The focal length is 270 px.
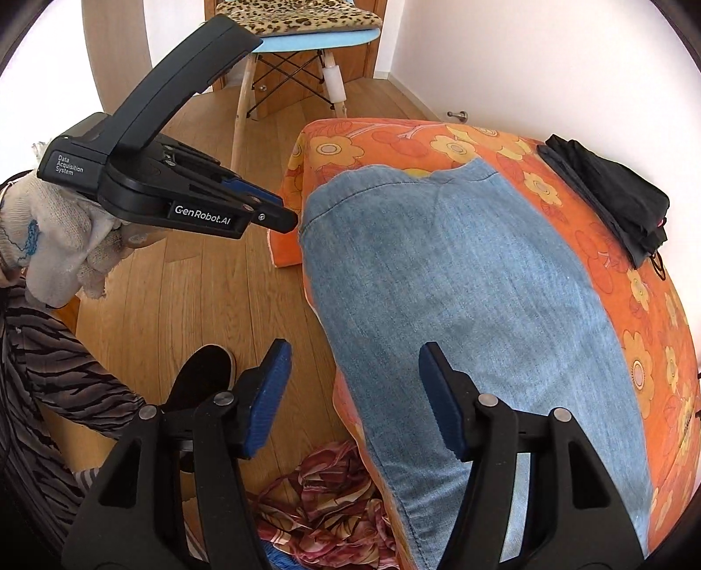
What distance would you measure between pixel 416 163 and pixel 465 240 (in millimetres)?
128

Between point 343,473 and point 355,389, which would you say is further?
point 343,473

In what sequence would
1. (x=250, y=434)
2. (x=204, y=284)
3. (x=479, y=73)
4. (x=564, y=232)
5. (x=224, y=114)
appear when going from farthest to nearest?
(x=224, y=114)
(x=479, y=73)
(x=204, y=284)
(x=564, y=232)
(x=250, y=434)

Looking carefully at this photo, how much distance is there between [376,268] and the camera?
0.526 ft

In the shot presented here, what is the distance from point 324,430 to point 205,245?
497 mm

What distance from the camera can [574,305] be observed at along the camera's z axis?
0.16 m

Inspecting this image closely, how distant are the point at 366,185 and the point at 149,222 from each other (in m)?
0.14

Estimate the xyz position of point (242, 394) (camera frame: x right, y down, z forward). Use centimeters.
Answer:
(-3.5, 3.5, 7.7)

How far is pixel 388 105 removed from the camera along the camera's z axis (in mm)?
1056

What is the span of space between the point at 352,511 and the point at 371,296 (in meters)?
0.42

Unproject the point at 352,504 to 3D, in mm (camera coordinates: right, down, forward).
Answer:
(2, 375, 348)

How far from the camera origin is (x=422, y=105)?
103.9 centimetres

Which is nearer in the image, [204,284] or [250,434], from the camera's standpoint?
[250,434]

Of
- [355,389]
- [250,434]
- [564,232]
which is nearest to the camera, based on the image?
[250,434]

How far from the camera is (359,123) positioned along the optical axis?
290 mm

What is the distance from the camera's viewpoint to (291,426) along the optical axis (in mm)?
437

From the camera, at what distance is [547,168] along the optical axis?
1.015 feet

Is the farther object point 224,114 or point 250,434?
point 224,114

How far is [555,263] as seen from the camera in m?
0.17

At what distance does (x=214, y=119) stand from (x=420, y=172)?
3.601ft

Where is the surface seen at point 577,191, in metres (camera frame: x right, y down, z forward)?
(0.346, -0.139, 0.283)

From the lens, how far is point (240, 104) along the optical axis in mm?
525

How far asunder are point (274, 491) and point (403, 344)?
0.45 m
